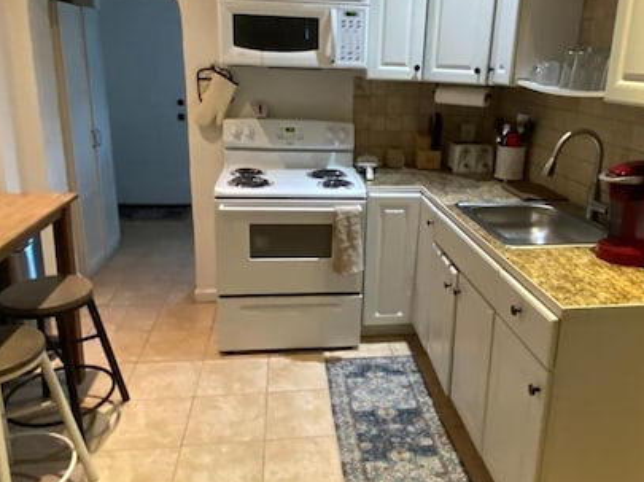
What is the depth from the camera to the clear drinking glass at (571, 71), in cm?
219.8
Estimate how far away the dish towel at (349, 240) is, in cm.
274.4
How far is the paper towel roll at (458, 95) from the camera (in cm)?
299.4
